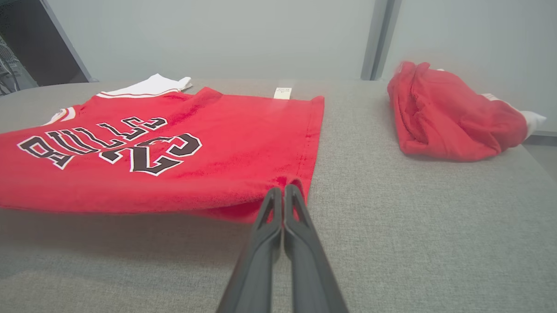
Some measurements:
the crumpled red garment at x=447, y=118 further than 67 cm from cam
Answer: no
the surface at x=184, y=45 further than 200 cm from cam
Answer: no
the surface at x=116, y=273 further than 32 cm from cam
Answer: no
